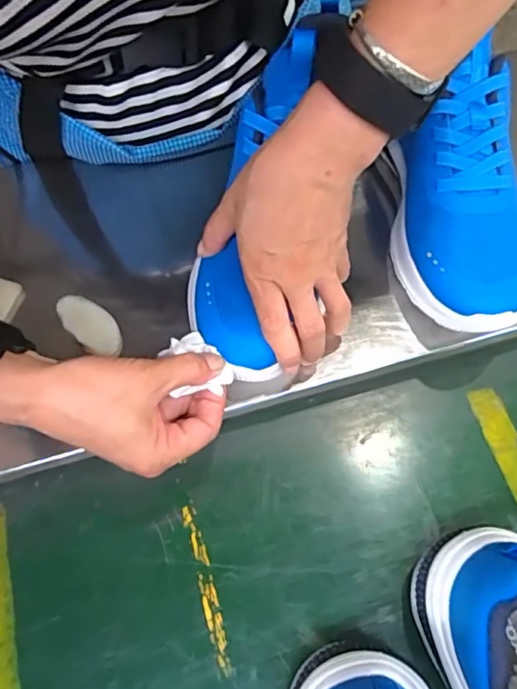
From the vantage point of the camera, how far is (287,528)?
1.180 ft

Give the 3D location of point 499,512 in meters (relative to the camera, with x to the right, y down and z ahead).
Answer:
(0.157, 0.109, 0.359)

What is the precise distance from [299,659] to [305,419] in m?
0.149

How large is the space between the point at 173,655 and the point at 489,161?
0.367 metres

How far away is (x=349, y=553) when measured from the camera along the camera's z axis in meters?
0.354

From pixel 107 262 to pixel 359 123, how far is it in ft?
1.002

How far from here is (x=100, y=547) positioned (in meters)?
0.360

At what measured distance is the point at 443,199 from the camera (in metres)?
0.356

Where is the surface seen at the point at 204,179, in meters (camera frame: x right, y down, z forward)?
(-0.047, -0.143, 0.479)

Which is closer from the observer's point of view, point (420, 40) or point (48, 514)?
point (420, 40)

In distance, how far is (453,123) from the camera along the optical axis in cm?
35.2

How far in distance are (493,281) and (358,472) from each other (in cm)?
15.4

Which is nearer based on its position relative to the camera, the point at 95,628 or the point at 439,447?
the point at 95,628

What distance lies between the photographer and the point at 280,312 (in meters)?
0.331

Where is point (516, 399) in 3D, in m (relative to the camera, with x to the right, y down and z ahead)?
(0.185, 0.039, 0.395)

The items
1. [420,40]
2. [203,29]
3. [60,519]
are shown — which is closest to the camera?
[420,40]

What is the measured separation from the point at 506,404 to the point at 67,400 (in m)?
0.297

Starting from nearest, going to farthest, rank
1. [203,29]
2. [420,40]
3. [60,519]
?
1. [420,40]
2. [203,29]
3. [60,519]

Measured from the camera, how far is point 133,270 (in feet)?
1.700

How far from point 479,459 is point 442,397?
4.8 cm

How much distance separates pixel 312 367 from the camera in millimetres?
377

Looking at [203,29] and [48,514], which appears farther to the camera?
[48,514]

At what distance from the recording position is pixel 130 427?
29.9cm
